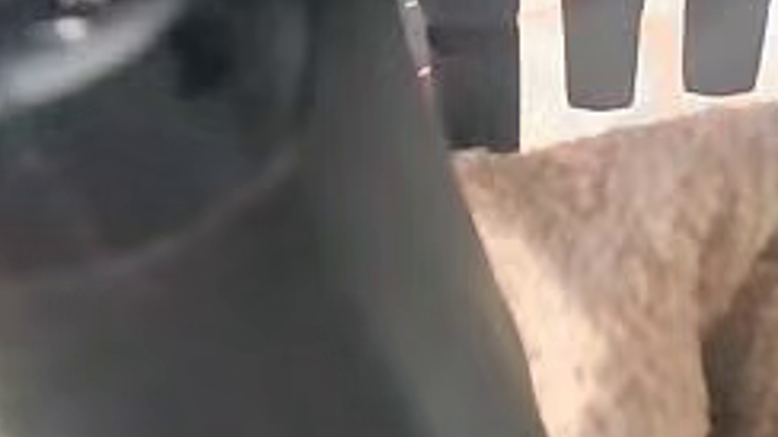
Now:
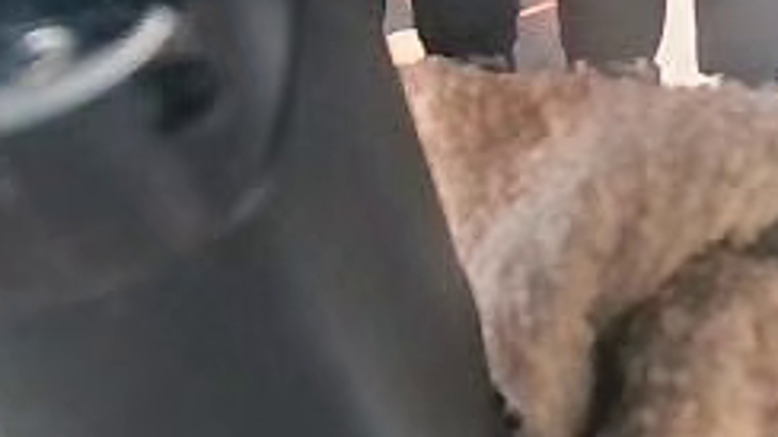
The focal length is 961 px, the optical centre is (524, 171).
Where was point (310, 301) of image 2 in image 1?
moved
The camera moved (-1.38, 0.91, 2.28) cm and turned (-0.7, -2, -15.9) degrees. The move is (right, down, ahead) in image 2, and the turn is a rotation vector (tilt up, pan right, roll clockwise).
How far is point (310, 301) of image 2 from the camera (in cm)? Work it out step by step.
Same point in image 1: it moved, so can't triangulate
Depth ≈ 6.1 cm
